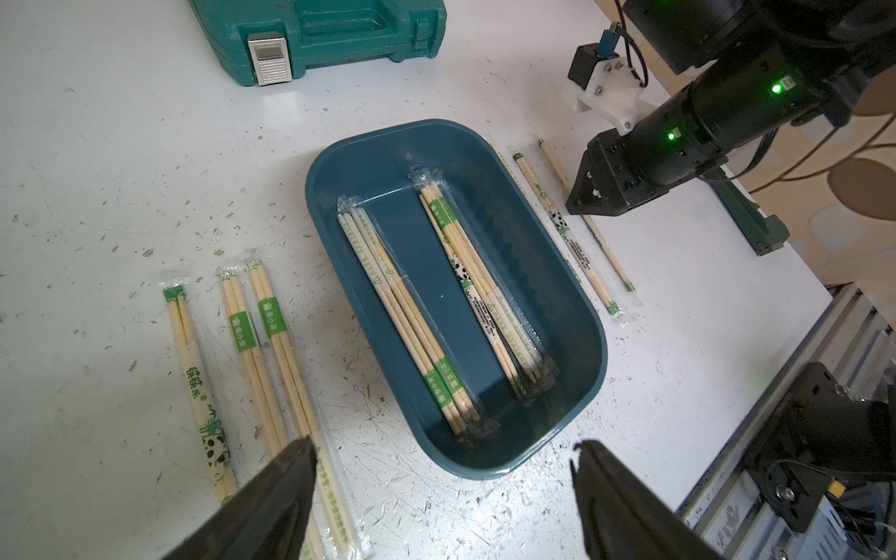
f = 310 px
Could you tell me how far to the left or right the smooth plastic tray seen at [365, 166] is from the fingers?
(A) left: 2.7 inches (B) right: 2.7 inches

A

Could you tell me how far to the left or right the green tool case seen at [269, 38] is from the fingers?
(A) left: 6.2 inches (B) right: 6.2 inches

A

How far forward of the tool tip is the green tool case seen at [269, 38], along the tool axis?
(A) 3.4 inches (B) 6.1 inches (C) 10.9 inches

C

Is the smooth plastic tray seen at [365, 166] still farther away than 20 inches along the line the tool tip is pointing?
(A) No (B) Yes

A

